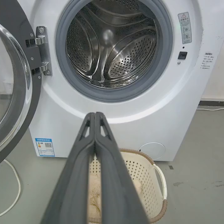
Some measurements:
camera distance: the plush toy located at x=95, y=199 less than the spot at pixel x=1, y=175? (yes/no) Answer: Yes.
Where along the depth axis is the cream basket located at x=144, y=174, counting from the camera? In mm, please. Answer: 574 mm.
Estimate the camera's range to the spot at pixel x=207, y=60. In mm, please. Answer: 452 mm.
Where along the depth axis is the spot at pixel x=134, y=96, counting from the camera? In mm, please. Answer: 531 mm.
